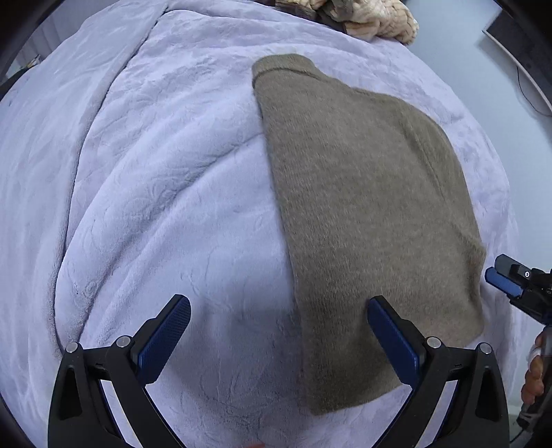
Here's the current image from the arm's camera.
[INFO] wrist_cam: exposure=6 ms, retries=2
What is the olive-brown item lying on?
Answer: Blanket
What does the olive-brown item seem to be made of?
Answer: It seems to be made of soft fabric.
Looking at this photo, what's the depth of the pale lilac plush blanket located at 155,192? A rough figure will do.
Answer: 0.15 meters
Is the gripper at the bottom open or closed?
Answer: Open
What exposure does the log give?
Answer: The log gives an exposure of 6 ms.
